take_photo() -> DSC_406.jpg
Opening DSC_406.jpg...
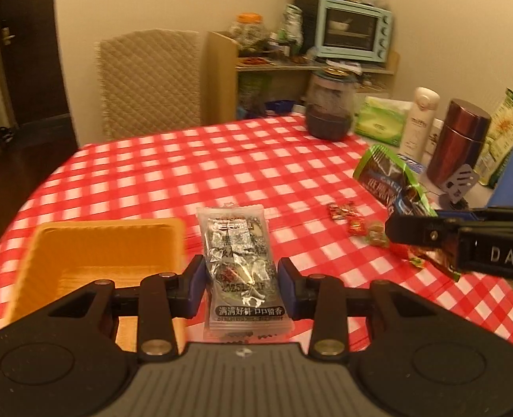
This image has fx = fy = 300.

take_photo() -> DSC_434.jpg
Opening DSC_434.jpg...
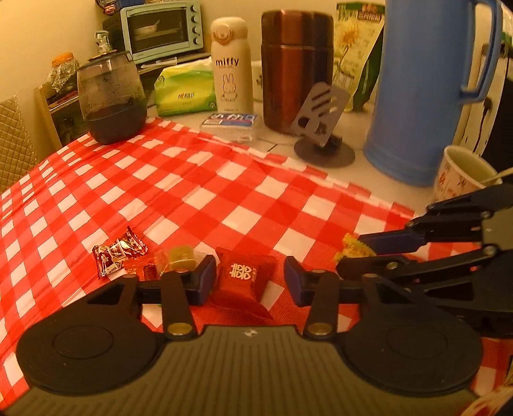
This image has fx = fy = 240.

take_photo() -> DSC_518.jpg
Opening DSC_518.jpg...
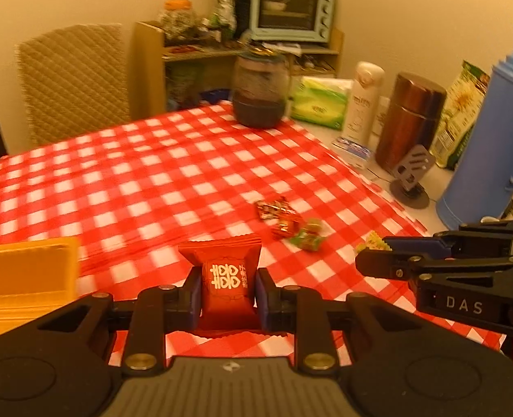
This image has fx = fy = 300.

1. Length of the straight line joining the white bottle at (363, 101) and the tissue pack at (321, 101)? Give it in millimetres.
approximately 137 millimeters
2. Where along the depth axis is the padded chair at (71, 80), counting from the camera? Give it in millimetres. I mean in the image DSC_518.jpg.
approximately 932 millimeters
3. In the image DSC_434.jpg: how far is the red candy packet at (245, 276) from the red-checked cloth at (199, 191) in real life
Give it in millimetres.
approximately 133 millimeters
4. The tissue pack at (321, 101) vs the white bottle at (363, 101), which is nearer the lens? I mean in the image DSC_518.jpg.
the white bottle
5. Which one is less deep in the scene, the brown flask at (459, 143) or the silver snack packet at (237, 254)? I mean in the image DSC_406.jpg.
the silver snack packet
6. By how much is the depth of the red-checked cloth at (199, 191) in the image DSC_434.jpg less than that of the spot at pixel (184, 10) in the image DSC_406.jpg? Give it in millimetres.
875 millimeters
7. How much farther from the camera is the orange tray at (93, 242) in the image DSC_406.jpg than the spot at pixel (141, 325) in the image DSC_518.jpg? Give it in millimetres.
276 millimeters
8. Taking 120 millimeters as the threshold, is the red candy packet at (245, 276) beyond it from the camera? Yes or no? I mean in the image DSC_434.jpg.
yes
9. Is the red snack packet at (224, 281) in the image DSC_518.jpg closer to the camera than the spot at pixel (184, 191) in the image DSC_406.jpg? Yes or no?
yes
